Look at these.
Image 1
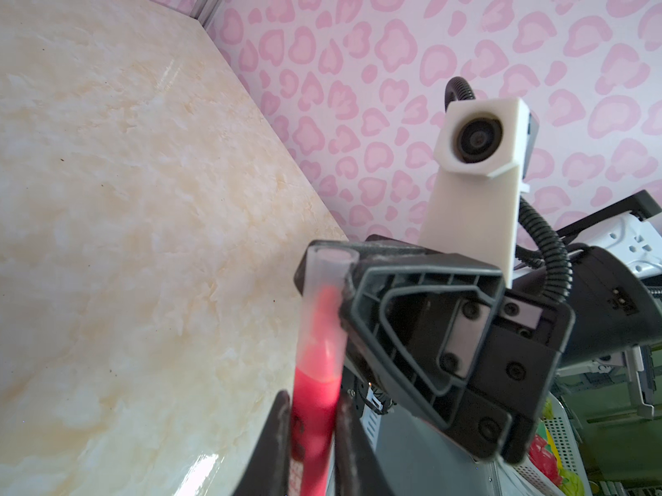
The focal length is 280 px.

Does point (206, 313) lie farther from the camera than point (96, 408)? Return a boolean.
true
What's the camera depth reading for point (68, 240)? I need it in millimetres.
240
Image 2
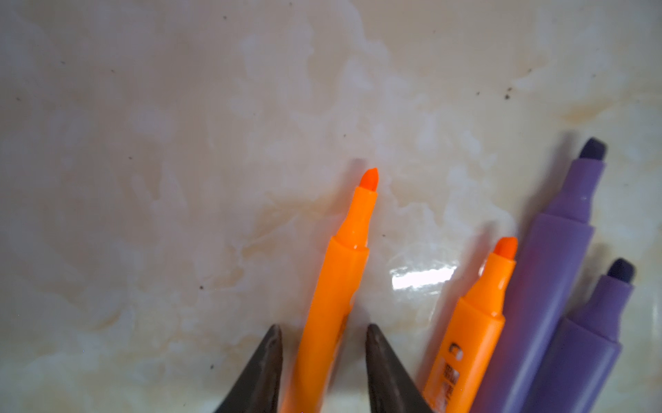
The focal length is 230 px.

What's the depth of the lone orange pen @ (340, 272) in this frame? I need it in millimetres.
80
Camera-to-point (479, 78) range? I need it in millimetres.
80
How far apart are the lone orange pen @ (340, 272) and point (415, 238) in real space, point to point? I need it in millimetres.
32
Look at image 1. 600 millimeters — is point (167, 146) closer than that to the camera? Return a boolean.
true
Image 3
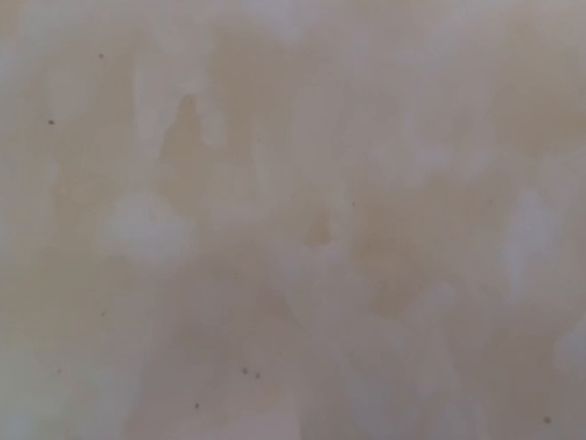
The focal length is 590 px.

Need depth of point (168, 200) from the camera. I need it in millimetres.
120
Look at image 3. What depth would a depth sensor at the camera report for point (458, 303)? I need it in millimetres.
119
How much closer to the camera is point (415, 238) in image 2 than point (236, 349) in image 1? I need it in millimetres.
235
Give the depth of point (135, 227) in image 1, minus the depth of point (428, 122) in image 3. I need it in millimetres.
172
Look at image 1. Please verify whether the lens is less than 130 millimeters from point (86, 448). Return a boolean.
false
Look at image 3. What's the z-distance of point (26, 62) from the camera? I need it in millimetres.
122
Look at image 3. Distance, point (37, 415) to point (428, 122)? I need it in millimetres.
93
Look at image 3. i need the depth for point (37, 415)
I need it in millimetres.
115
